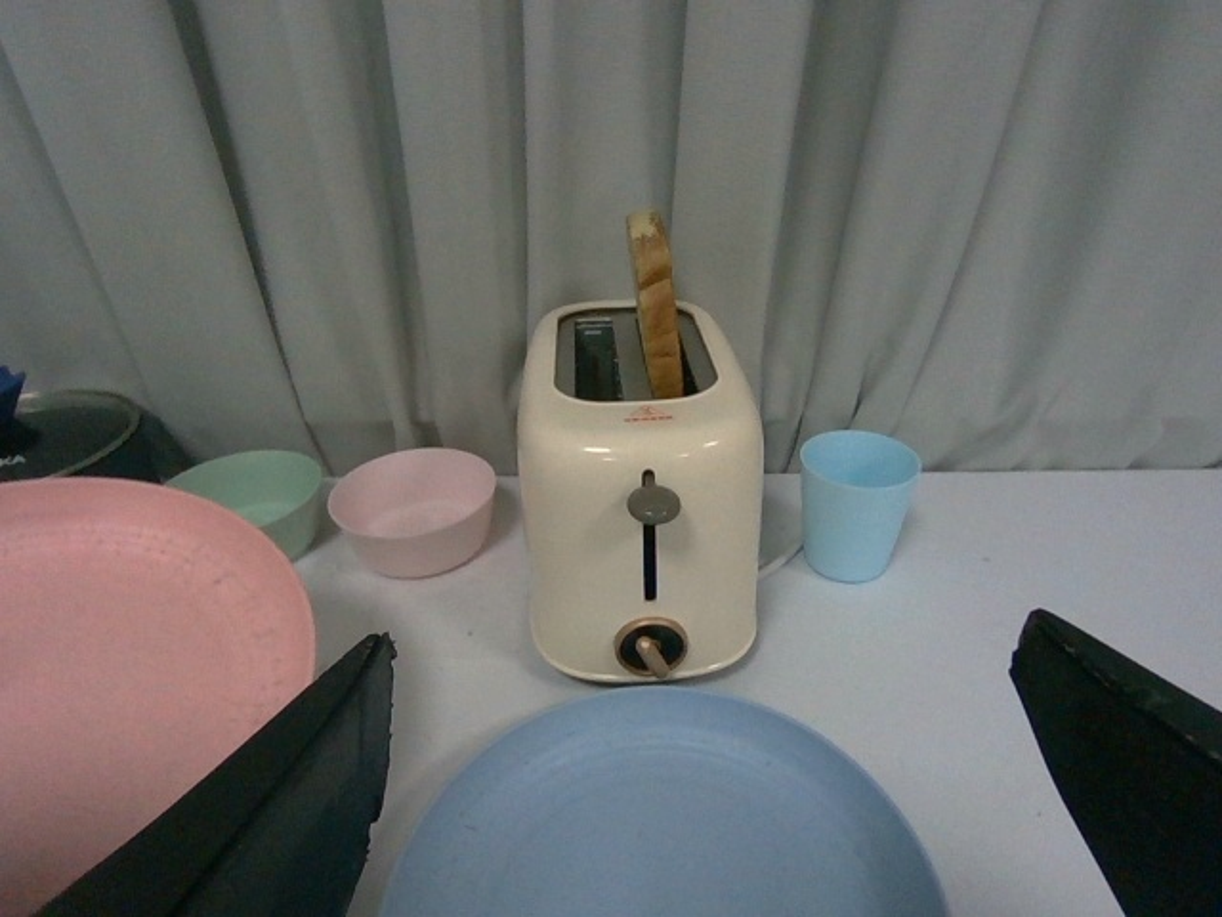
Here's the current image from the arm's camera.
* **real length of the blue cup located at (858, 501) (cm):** 10.0
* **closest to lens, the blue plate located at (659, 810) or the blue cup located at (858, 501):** blue plate
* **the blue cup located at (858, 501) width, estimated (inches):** 2.5
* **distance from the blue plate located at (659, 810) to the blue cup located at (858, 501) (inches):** 8.4
